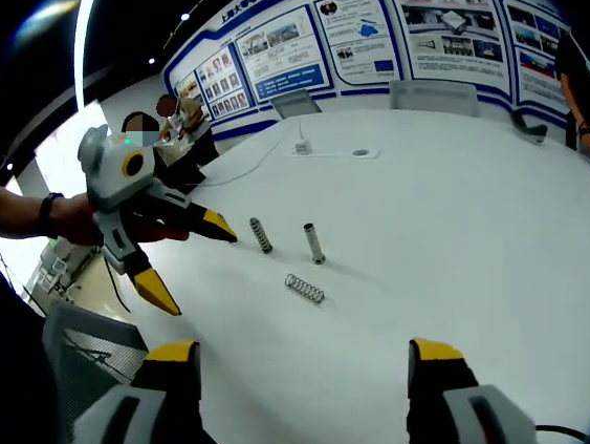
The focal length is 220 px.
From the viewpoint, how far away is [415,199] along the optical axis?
320mm

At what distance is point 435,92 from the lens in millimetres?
713

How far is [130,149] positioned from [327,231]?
27.4 cm

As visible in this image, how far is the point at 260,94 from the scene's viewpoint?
8.550 ft

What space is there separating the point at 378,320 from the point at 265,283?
0.488 ft

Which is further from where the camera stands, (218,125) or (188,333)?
(218,125)

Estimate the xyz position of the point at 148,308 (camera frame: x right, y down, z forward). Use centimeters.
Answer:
(-25.8, 14.2, 30.2)

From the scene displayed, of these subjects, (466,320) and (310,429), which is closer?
(310,429)

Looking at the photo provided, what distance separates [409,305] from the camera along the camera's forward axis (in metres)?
0.192

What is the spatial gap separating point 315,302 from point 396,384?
125 mm

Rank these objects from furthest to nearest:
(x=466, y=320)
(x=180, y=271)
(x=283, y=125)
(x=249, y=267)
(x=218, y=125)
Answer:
1. (x=218, y=125)
2. (x=283, y=125)
3. (x=180, y=271)
4. (x=249, y=267)
5. (x=466, y=320)

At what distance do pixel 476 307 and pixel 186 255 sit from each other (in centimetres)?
46.2

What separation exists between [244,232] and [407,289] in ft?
0.920

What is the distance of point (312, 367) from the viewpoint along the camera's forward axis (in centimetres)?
17.3

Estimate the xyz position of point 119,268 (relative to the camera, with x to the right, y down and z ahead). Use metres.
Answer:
(-0.154, 0.036, 0.146)

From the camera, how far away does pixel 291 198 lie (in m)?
0.430

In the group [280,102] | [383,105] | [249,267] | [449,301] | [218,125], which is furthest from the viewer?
[218,125]

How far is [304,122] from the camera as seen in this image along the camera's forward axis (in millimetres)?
1013

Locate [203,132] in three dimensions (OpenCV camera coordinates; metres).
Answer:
(-1.051, -1.041, 2.256)

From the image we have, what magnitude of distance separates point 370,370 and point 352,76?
2360mm

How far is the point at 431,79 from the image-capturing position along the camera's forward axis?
4.497ft

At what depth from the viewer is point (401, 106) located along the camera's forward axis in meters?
0.856

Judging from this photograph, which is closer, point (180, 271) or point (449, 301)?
point (449, 301)
